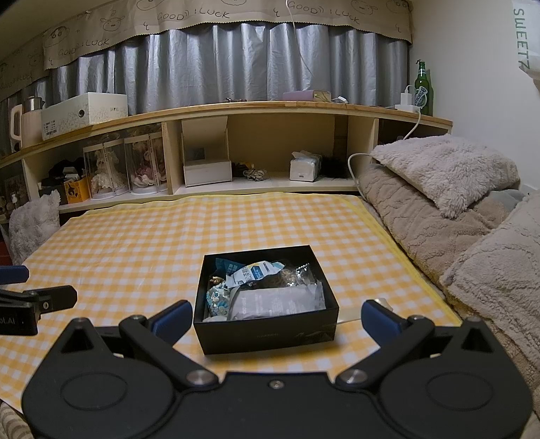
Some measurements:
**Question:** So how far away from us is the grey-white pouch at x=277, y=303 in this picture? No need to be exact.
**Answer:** 14 inches

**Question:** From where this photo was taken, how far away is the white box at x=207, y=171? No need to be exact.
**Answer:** 36 inches

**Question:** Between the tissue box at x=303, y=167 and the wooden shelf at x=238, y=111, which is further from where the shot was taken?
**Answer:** the tissue box

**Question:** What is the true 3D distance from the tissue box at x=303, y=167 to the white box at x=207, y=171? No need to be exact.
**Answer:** 14 inches

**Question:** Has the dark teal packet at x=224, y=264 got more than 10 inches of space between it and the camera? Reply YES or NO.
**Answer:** YES

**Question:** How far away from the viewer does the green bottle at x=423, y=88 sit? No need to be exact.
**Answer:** 34 inches

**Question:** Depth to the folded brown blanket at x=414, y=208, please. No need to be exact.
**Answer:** 23 inches

